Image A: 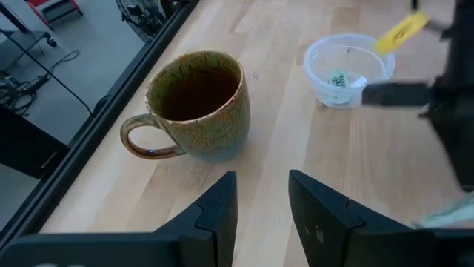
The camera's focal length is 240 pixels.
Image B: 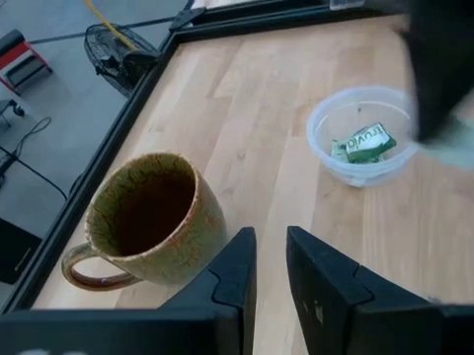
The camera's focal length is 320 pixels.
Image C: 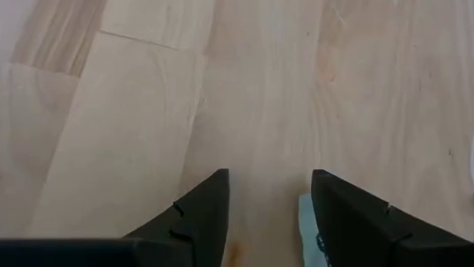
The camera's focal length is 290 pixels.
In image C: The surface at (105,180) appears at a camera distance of 0.10 metres.
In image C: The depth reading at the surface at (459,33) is 0.14 metres.
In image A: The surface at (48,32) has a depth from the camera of 2.36 metres.
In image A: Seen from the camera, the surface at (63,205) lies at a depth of 0.31 metres.
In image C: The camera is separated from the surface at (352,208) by 0.07 metres.
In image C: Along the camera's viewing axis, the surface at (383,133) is 0.13 metres out.
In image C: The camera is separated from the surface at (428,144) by 0.13 metres.
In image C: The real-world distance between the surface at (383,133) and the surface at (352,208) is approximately 0.07 metres.
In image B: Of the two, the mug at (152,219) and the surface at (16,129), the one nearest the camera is the mug at (152,219).
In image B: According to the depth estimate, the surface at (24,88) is 2.71 metres from the camera.
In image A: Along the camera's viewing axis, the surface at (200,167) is 0.31 metres out.
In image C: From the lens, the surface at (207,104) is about 0.11 metres away.
